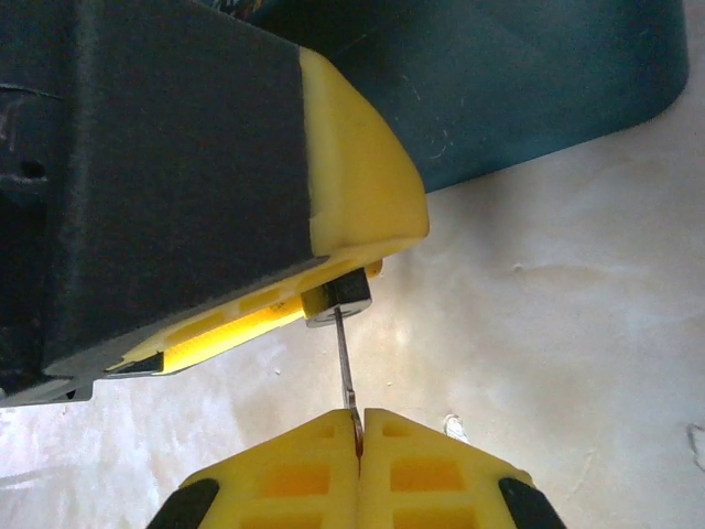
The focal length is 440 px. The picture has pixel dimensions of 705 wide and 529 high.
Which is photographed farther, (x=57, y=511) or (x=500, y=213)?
(x=57, y=511)

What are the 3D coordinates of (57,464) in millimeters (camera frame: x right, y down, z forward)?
(-171, 113, 248)

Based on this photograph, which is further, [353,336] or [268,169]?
[353,336]

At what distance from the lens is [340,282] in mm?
96

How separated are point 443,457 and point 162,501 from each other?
15.5cm

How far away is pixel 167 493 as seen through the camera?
0.176 metres

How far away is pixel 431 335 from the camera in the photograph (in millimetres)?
124

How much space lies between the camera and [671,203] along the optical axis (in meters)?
0.096

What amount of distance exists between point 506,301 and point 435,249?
28 millimetres

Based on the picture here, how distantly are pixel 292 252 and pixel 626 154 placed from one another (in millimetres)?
89

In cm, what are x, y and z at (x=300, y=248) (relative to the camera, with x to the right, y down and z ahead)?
(-0.8, -0.3, 6.9)

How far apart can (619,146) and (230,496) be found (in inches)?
4.53

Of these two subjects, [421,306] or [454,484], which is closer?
[454,484]

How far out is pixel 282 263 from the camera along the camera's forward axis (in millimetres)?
67

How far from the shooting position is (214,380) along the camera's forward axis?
181mm

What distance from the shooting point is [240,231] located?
2.53 inches

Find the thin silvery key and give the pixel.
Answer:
[345,369]

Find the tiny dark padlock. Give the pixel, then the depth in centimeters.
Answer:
[338, 298], 9.7 centimeters

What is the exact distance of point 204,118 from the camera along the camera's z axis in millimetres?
63
